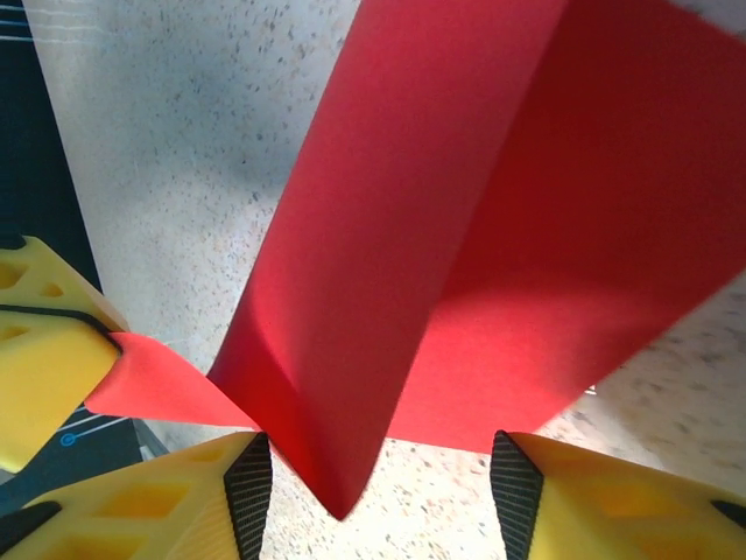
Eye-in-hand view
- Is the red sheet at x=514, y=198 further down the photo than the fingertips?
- No.
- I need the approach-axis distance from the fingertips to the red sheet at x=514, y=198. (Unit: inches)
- 0.9 inches more.
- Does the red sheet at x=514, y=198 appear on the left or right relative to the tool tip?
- I'd say right.
